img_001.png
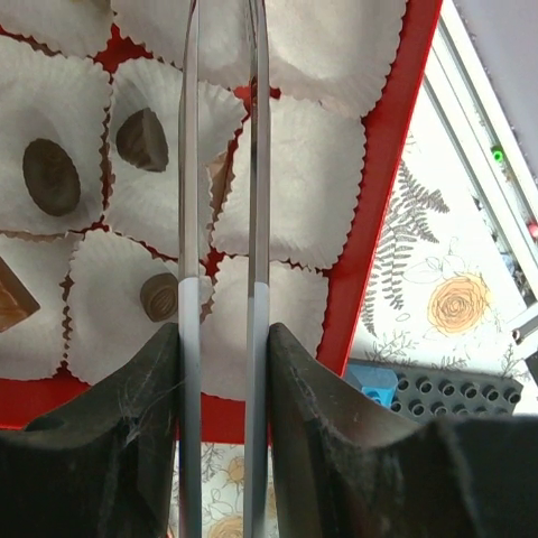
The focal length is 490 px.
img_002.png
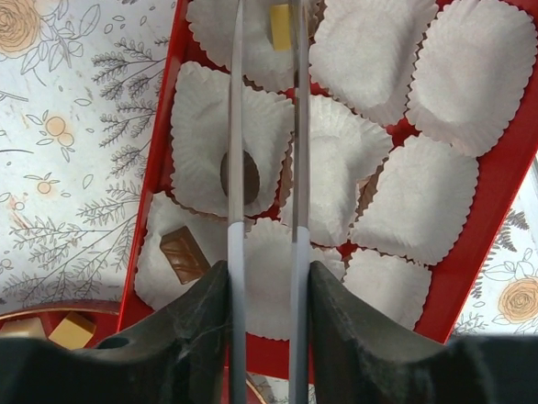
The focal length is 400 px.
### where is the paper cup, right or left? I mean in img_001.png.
left

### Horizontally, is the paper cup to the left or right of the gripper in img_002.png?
right

